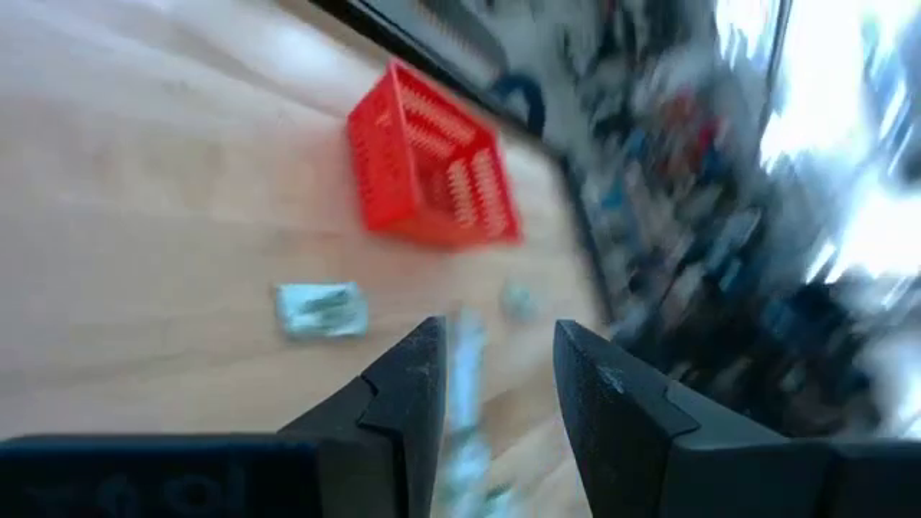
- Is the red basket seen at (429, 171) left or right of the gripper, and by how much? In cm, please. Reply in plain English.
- The left/right displacement of the red basket seen at (429, 171) relative to the tool tip is 4.2cm to the left.
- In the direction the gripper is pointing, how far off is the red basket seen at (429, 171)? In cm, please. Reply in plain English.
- Only counting the approach direction, the red basket seen at (429, 171) is forward of the fingertip plane by 31.7cm.
